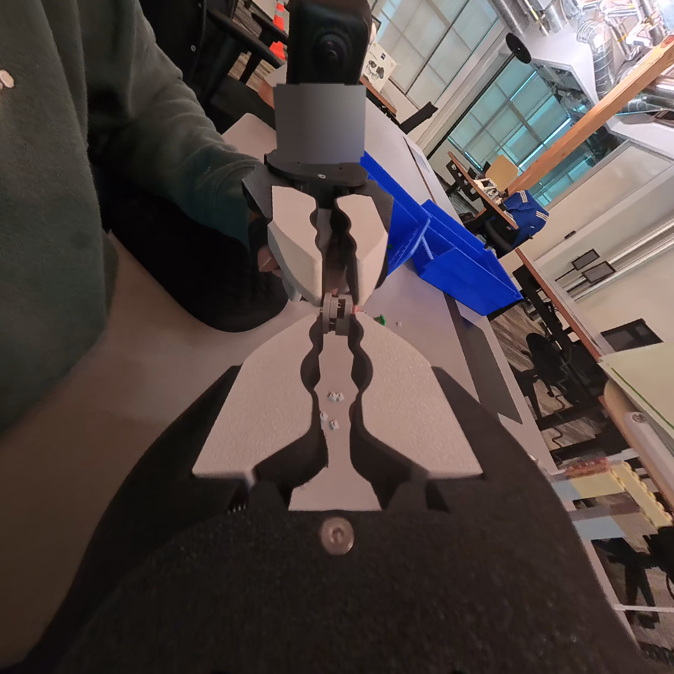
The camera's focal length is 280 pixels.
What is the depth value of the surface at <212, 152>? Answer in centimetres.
27.4 cm
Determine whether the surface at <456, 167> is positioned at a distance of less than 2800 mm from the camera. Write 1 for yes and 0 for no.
0
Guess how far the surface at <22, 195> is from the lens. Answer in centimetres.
13.8 cm
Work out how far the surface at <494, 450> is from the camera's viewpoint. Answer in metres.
0.068 m
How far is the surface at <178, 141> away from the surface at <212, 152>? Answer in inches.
1.4 in
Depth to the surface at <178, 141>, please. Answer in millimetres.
275 mm
